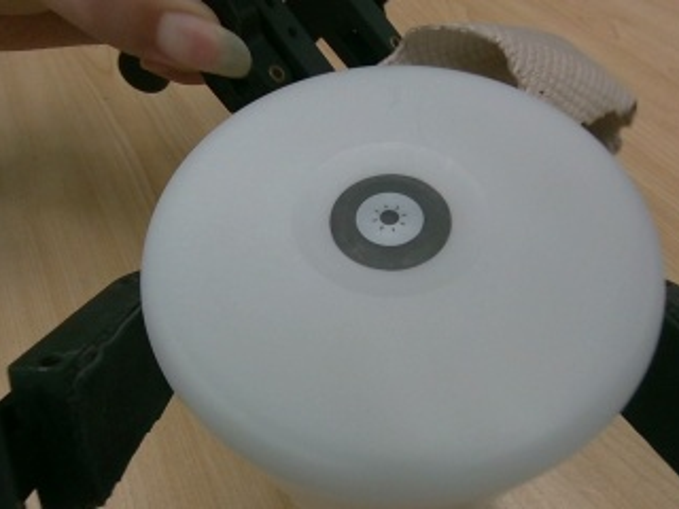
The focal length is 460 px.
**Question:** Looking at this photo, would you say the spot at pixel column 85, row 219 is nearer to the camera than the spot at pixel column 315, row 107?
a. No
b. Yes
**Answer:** a

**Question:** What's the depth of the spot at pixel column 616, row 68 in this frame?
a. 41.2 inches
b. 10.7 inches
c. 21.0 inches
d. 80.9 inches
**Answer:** b

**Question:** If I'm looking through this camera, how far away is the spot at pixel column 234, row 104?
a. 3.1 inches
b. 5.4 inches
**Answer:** b

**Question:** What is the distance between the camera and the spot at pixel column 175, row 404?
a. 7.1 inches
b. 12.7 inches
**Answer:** a

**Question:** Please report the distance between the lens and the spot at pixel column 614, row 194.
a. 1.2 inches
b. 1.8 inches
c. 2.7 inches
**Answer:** c

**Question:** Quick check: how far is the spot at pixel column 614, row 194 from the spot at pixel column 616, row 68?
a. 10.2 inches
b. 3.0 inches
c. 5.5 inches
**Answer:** a

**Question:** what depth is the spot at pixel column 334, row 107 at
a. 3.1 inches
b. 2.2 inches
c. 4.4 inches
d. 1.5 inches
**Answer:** a

